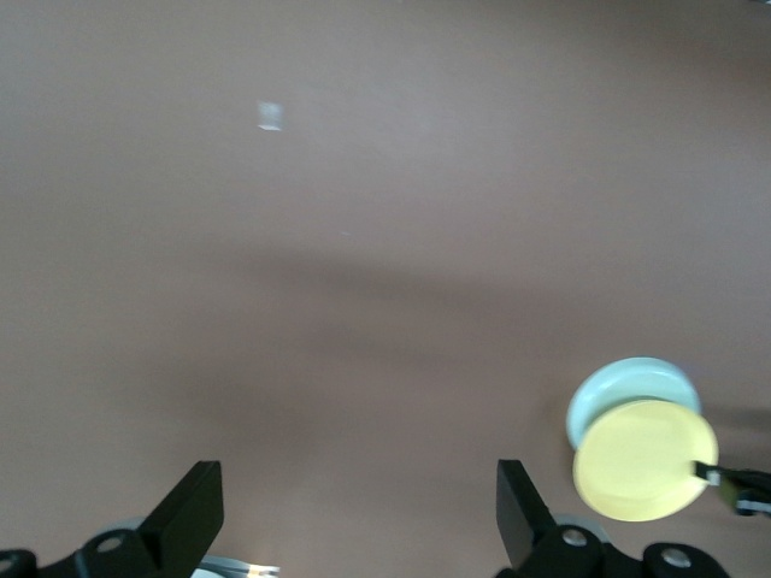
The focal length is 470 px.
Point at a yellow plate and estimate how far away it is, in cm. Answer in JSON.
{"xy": [635, 456], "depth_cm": 63.9}
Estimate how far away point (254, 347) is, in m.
0.620
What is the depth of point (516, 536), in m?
0.126
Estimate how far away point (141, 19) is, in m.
0.524
